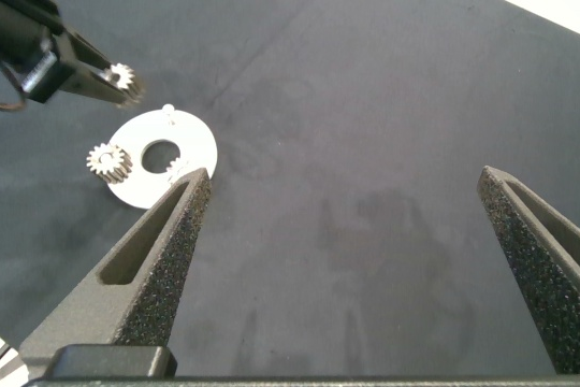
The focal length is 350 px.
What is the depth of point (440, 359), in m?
0.37
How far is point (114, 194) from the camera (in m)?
0.42
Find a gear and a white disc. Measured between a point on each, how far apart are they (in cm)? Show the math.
Gear: at (110, 165), depth ≈ 41.0 cm
White disc: at (172, 125), depth ≈ 44.8 cm
Gap in the image plane ≈ 8.0 cm
Depth gap = 44.8 - 41.0 = 3.8 cm
Straight-line distance = √(gap in the image plane² + depth gap²) = √(8.0² + 3.8²) = 8.9 cm
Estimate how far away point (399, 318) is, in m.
0.39
